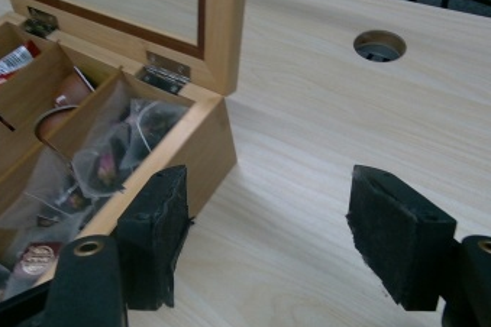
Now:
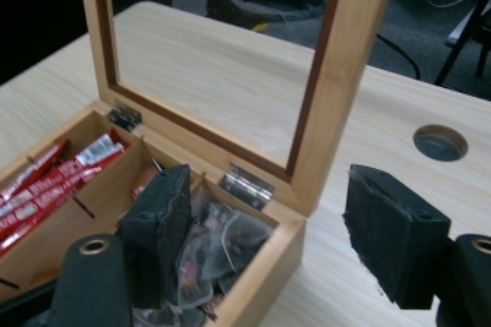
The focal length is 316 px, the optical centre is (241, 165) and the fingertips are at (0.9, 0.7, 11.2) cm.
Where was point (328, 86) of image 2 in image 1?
out of view
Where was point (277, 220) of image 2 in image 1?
[193, 100]
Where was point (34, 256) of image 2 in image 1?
out of view
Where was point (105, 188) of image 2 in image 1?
[22, 97]
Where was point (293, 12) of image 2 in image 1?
out of view
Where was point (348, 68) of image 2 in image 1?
out of view
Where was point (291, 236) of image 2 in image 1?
[208, 112]
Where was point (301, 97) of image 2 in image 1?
out of view
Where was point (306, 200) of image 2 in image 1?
[221, 77]
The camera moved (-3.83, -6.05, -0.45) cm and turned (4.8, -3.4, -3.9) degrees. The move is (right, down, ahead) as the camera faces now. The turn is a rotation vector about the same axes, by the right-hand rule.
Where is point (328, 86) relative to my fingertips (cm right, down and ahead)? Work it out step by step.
Same point in image 1: out of view, so can't triangulate
Depth ≈ 15.8 cm
Right of the camera = (x - centre x) · depth / focal length = (328 - 241) · 15.8 / 316 = 4.4 cm
Down from the camera = (y - centre y) · depth / focal length = (86 - 165) · 15.8 / 316 = -4.0 cm
Offset = (right, down, depth) - fingertips = (4.4, -4.0, 15.8) - (0.9, 0.7, 11.2) = (3.5, -4.7, 4.6) cm
Between the fingers? no
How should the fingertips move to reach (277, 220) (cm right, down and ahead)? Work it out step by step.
Same point in image 1: (193, 100)
Lens distortion: small
Corrected for the turn = (193, 100) rotated by (-4.8, 3.4, 3.9) degrees = (216, 125)
Shift in y = 125 - 220 = -95 px
Pixels from centre = 125 - 165 = -40 px
Depth = (focal length · move down - pixels from centre · move ahead) / shift = (316 · (-6.05) - (-40) · (-0.45)) / (-95) = (-1911.8 - 18) / (-95) = -1929.8 / (-95) = 20.3 cm
Right of the camera = (x - centre x) · depth / focal length = (277 - 241) · 20.3 / 316 = 2.3 cm
Down from the camera = (y - centre y) · depth / focal length = (220 - 165) · 20.3 / 316 = 3.5 cm
Offset = (right, down, depth) - fingertips = (2.3, 3.5, 20.3) - (0.9, 0.7, 11.2) = (1.4, 2.8, 9.1) cm
Between the fingers? no
